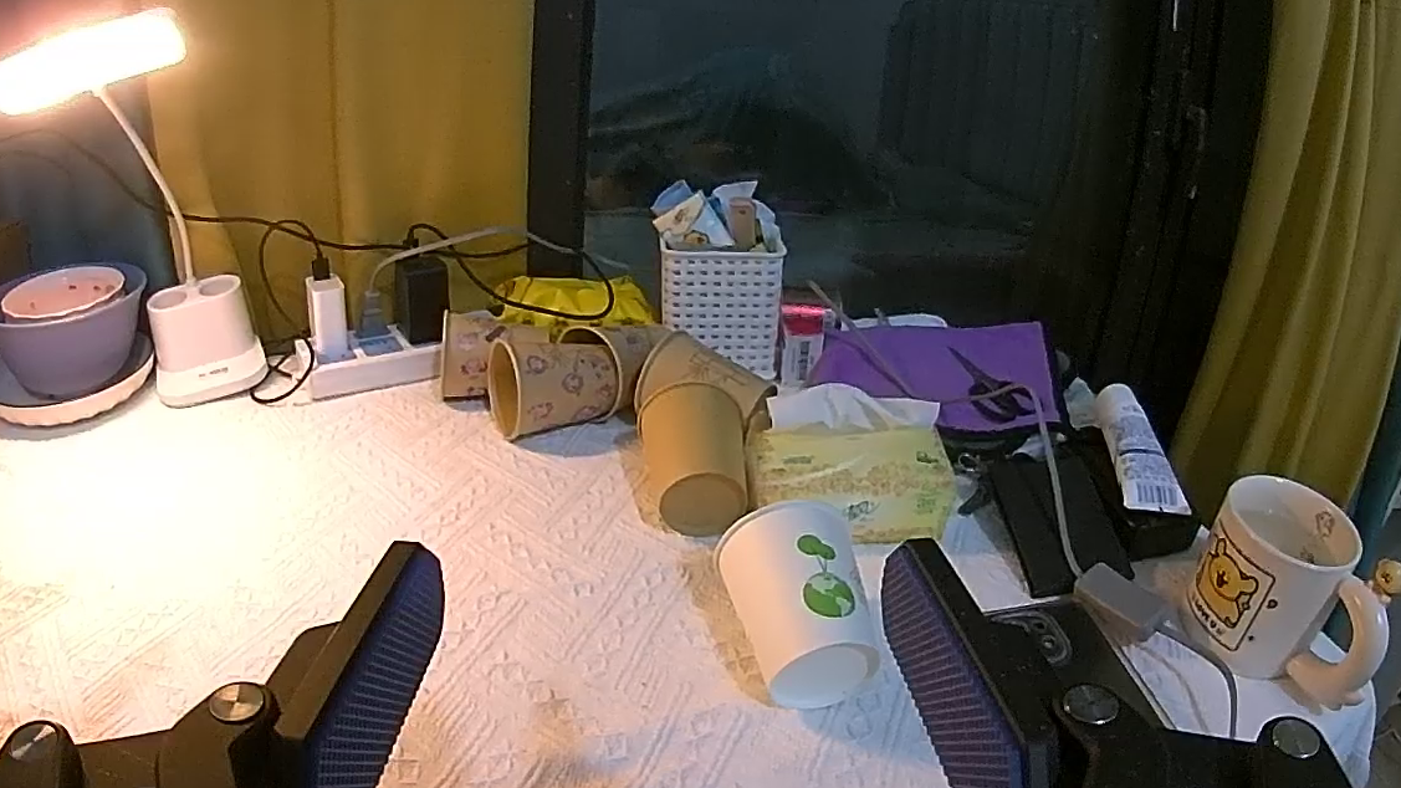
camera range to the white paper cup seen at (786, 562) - 334 millimetres
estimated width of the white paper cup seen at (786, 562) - 57 millimetres
